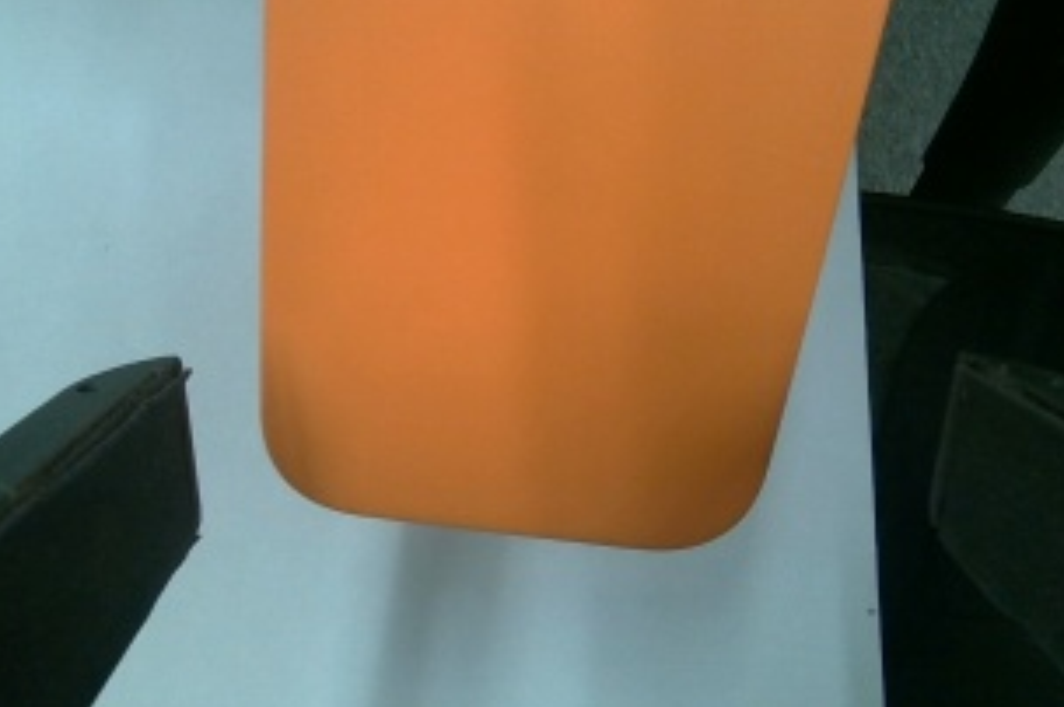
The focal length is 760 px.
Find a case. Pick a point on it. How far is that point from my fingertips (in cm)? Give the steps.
Where the fingertips would meet: pixel (552, 379), depth ≈ 11.2 cm
Case: pixel (530, 246), depth ≈ 9.5 cm
Ahead = object depth - fingertip depth = 9.5 - 11.2 = -1.7 cm
Right of the fingertips ≈ -0.4 cm
Down from the fingertips ≈ -1.8 cm
Straight-line distance = sqrt(ahead^2 + right^2 + down^2) = sqrt((-1.7)^2 + (-0.4)^2 + (-1.8)^2) = 2.5 cm
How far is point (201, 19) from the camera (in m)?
0.226
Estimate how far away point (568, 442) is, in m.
0.102
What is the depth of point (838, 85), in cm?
8.8
